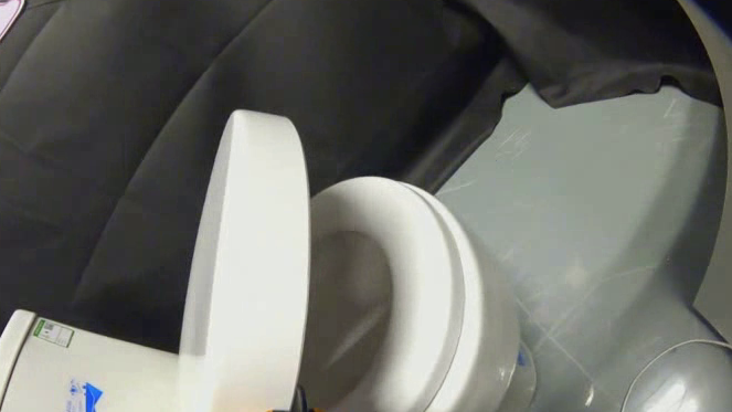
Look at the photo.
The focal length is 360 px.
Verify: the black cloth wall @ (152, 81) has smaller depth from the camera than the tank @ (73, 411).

no

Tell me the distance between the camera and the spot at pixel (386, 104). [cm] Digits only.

84.4

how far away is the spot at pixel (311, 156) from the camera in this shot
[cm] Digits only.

80.2

